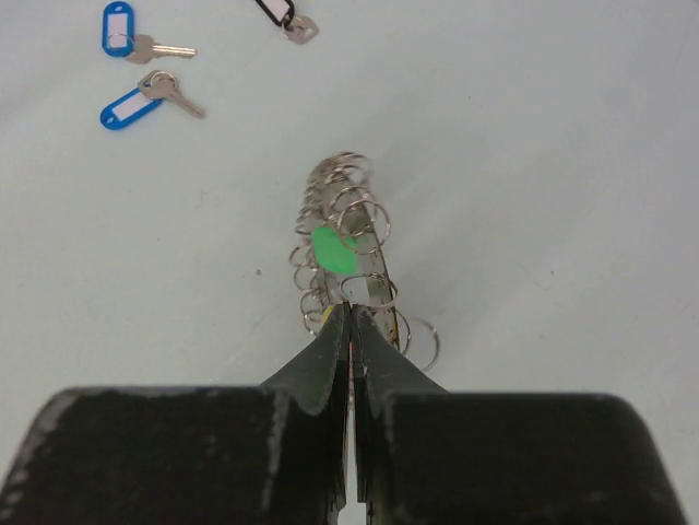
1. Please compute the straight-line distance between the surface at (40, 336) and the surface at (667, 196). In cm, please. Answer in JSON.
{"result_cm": 47.7}
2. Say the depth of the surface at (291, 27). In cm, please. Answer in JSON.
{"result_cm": 33.9}
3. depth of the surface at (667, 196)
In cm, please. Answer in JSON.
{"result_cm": 34.1}
